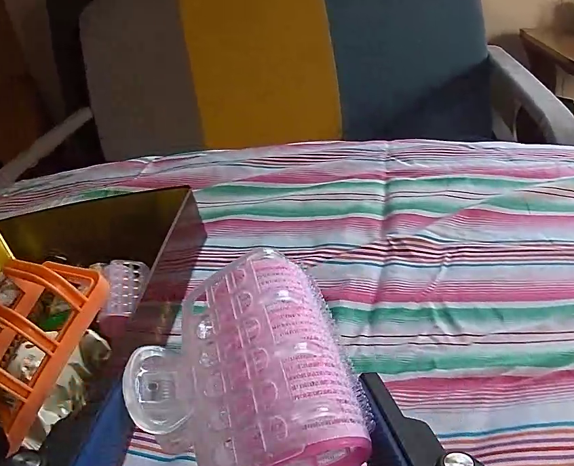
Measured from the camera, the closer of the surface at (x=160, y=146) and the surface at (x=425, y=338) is the surface at (x=425, y=338).
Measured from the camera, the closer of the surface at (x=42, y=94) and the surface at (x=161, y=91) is the surface at (x=161, y=91).
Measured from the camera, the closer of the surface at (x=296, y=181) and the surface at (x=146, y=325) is the surface at (x=146, y=325).
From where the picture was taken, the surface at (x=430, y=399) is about twenty-two centimetres away.
